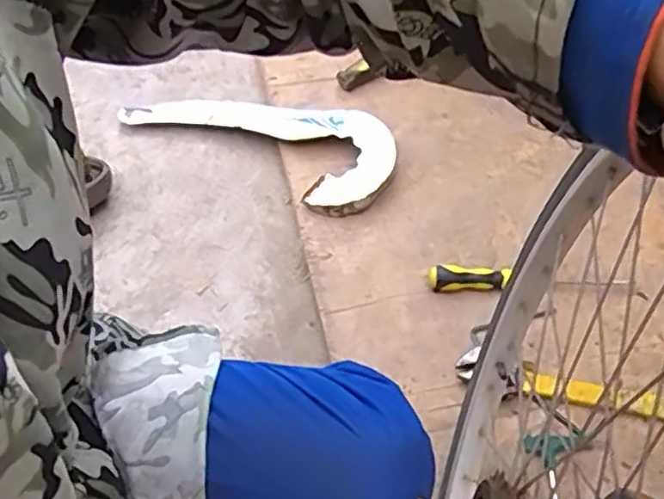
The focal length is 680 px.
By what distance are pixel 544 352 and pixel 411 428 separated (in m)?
0.40

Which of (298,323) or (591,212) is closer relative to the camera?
(591,212)

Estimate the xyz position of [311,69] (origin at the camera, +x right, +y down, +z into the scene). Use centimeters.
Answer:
(-3.2, -28.4, 106.3)

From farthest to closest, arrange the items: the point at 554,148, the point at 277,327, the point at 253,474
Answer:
the point at 554,148 > the point at 277,327 > the point at 253,474

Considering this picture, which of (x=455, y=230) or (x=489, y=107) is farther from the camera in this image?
(x=489, y=107)

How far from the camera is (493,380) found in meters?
0.67

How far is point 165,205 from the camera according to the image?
0.97 m

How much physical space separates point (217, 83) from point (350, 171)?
326 millimetres

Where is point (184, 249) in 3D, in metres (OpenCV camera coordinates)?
(-0.204, 0.001, 0.931)

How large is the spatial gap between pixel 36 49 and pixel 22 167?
0.155ft

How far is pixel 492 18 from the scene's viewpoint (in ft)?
0.65

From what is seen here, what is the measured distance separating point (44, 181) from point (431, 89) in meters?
0.85

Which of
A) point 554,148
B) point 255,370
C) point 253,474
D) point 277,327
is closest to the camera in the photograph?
point 253,474

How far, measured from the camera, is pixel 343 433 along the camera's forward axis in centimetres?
46.7

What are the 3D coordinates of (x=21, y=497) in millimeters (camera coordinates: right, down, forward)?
(-120, 96, 261)

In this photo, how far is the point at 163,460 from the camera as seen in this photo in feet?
1.57

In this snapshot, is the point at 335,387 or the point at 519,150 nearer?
the point at 335,387

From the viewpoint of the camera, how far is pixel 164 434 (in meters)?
0.48

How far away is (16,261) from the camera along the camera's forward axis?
25.3 centimetres

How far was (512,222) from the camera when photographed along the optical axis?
35.67 inches

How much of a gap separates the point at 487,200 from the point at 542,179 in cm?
8.3

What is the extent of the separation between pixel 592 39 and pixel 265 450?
0.37 metres

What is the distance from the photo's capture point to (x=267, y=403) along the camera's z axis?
1.617ft
